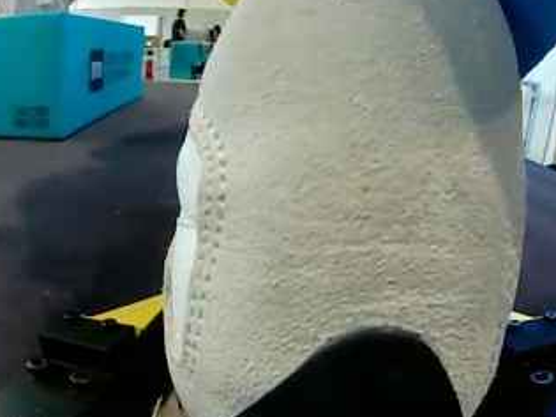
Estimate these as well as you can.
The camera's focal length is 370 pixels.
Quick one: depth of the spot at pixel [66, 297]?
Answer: around 14.8 centimeters
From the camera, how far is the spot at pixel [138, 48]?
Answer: around 60.8 centimeters
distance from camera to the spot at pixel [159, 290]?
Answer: around 16.5 centimeters
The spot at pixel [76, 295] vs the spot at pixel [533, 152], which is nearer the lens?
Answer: the spot at pixel [76, 295]
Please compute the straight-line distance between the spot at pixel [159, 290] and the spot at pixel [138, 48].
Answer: around 58.6 centimeters
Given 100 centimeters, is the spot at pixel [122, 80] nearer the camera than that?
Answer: yes
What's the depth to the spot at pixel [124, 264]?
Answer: around 18.0 centimeters
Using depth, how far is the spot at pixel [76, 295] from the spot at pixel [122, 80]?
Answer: around 49.5 centimeters
